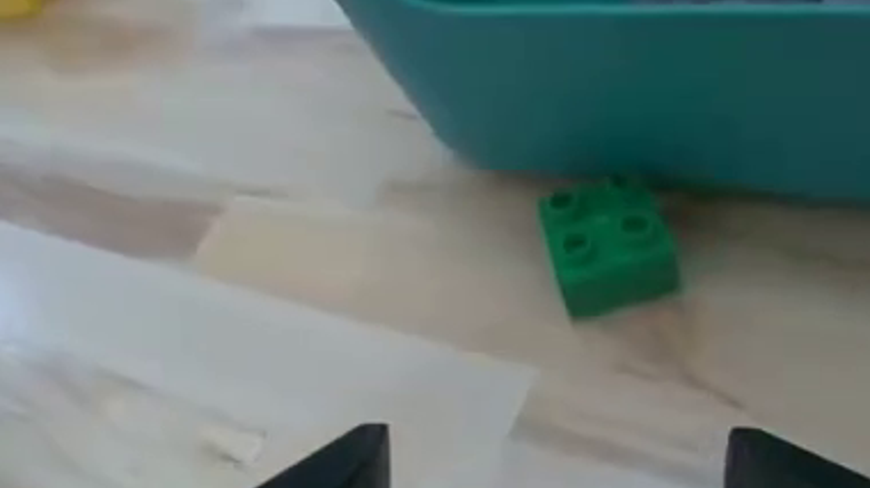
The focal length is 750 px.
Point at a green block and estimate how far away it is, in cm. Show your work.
Pixel: (610, 241)
Edges: (594, 185), (626, 304)
Size in pixels = sqrt((626 - 594)**2 + (304 - 185)**2) = 123 px
Physical size ~ 3.4 cm
Distance = focal length * physical size / size in pixels = 750 * 3.4 / 123 = 20.7 cm
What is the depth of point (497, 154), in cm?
23.2
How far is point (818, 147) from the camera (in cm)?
17.9
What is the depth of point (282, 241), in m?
0.265
